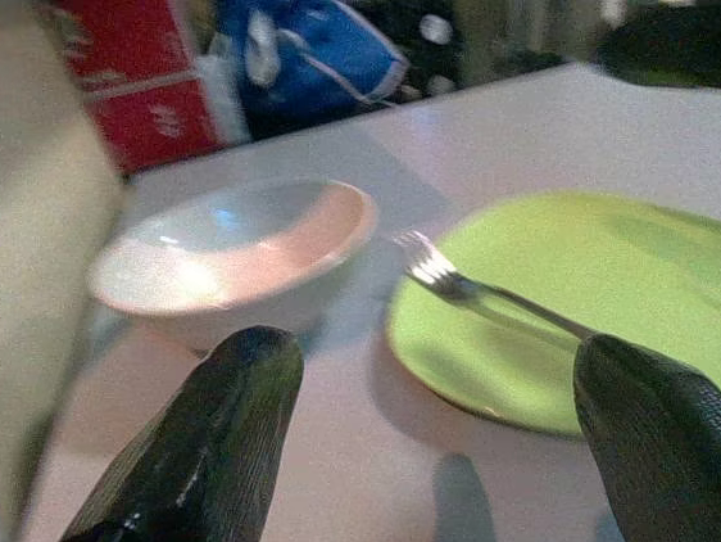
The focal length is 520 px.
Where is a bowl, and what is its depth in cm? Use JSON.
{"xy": [239, 257], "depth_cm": 35.4}
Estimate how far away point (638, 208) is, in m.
0.349
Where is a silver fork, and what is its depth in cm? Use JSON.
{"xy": [430, 269], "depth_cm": 32.8}
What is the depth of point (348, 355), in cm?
29.4
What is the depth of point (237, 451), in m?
0.069
